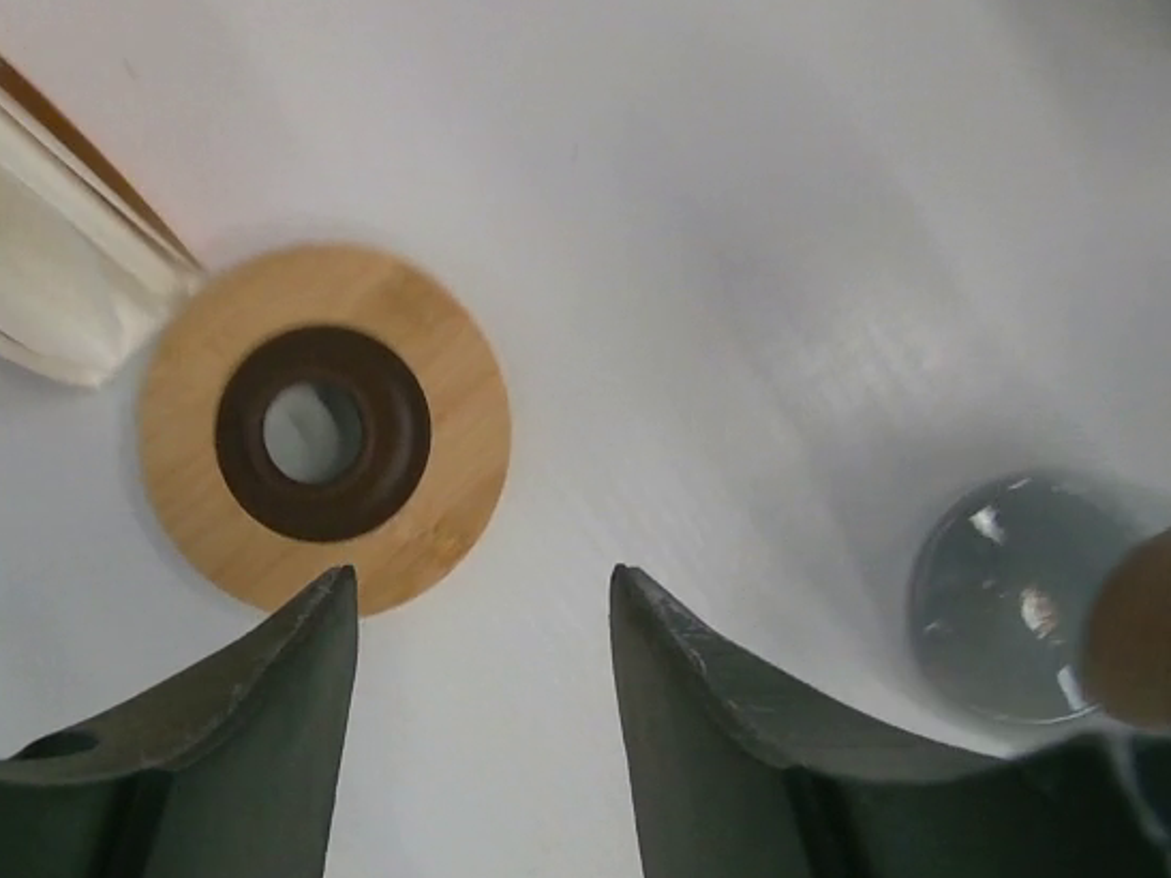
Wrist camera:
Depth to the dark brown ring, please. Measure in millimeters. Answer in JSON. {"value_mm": 258}
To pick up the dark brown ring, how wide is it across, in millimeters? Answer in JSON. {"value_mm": 68}
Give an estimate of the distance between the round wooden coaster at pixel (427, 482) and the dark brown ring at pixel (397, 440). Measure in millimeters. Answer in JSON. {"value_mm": 17}
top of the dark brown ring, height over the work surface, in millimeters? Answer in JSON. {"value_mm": 20}
